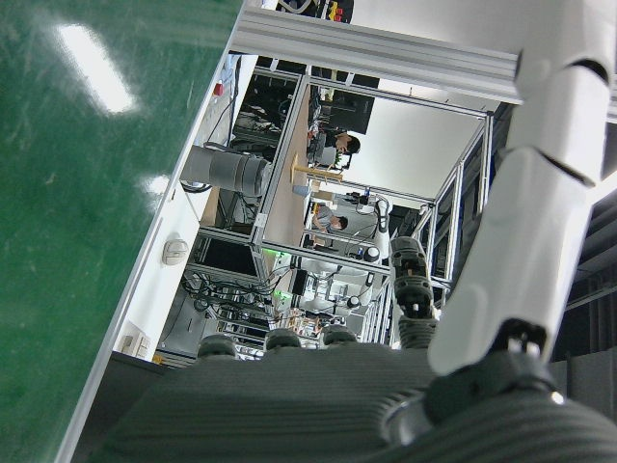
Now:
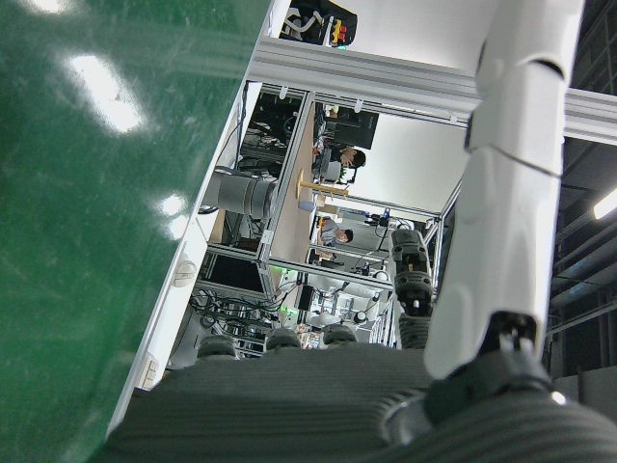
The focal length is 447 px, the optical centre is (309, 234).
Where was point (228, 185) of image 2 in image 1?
[220, 162]
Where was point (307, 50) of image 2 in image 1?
[300, 22]
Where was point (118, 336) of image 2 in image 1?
[96, 284]
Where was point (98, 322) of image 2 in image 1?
[75, 266]
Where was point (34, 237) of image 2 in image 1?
[1, 163]
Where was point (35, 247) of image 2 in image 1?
[3, 173]
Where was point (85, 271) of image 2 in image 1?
[59, 210]
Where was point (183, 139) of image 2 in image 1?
[164, 90]
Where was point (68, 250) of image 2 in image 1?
[40, 184]
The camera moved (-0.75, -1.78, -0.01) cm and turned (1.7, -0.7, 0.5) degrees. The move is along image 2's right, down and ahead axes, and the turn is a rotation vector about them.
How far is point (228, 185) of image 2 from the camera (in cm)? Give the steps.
In image 1: (220, 162)
Lens distortion: small
Without the rotation = (220, 162) rotated by (-1.7, 0.7, -0.5) degrees = (225, 176)
Shift in y = 176 - 185 = -9 px, too small to triangulate
Depth by eye ≈ 87.2 cm
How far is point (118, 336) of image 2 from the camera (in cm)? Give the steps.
In image 1: (96, 284)
Lens distortion: small
Without the rotation = (96, 284) rotated by (-1.7, 0.7, -0.5) degrees = (102, 299)
Shift in y = 299 - 336 = -37 px
Pixels from centre = 299 - 234 = 65 px
Depth = (focal length * move down - pixels from centre * move ahead) / shift = (447 * (-1.78) - 65 * (-0.01)) / (-37) = (-795.66 - (-0.65)) / (-37) = -795.01 / (-37) = 21.5 cm
